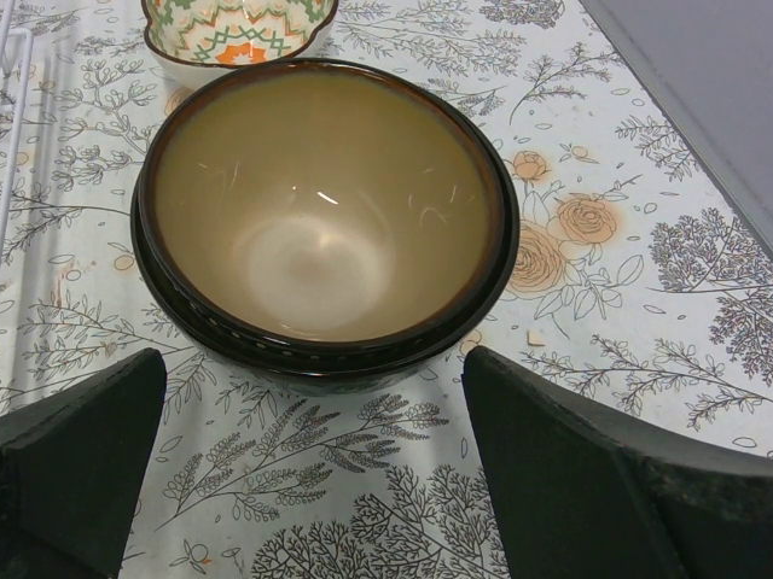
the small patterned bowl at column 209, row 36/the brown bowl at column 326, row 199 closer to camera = brown bowl
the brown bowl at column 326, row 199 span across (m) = 0.117
